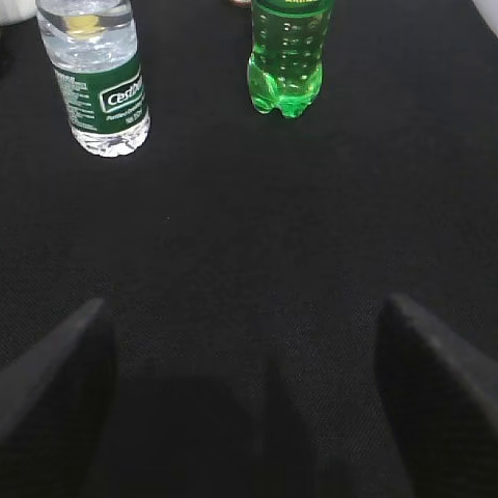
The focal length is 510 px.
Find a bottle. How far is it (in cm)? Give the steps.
Location: (89, 35)
Opposite edges: (58, 81), (139, 68)
Apparent size = sqrt((139 - 58)^2 + (81 - 68)^2) = 82 px
Physical size: about 5.0 cm
Distance from the camera = focal length * physical size / apparent size = 510 * 5.0 / 82 = 31.1 cm
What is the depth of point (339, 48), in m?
0.47
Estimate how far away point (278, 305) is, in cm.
30.2
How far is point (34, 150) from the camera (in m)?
0.37
